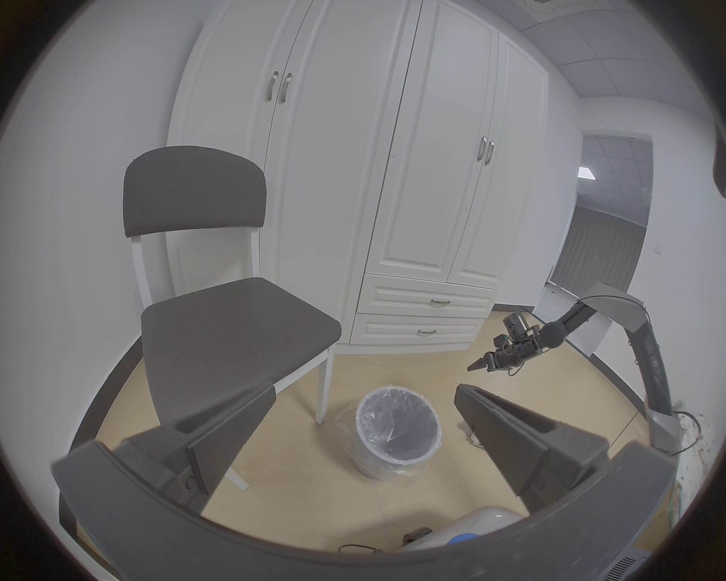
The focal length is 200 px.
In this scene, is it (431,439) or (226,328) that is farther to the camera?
(431,439)

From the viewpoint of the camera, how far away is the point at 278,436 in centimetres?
53.0

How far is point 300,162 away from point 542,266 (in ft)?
8.468

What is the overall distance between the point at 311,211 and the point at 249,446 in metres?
0.805

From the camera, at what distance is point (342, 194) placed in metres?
0.624

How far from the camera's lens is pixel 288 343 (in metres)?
0.354

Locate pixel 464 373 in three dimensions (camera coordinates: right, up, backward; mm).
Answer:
(574, -456, -974)

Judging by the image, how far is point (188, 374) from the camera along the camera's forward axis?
228mm

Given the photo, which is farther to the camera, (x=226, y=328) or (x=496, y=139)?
(x=496, y=139)

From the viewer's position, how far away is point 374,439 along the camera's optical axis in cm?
50.1

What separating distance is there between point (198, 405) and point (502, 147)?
4.006 ft

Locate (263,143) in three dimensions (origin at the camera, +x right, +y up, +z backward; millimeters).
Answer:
(-314, 472, -493)

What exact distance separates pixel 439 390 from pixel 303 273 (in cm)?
81.2

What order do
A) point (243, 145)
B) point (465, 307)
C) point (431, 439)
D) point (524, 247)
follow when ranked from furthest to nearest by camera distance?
point (524, 247) → point (465, 307) → point (243, 145) → point (431, 439)

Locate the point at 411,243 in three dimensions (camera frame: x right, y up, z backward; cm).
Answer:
(19.6, 19.3, -75.7)

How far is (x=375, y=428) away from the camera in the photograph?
0.511m

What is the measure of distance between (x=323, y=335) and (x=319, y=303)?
1.342ft

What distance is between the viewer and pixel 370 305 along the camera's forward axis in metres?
0.848

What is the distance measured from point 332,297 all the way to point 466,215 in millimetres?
665

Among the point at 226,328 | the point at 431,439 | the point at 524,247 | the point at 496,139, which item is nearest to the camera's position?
the point at 226,328

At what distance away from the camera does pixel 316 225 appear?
0.656 metres

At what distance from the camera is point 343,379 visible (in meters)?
0.822

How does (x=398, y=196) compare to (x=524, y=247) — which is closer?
(x=398, y=196)
